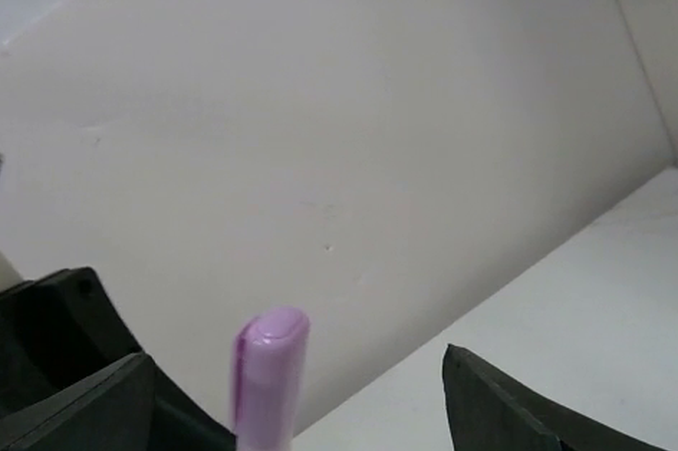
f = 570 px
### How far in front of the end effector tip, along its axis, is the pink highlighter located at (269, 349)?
0.3 inches

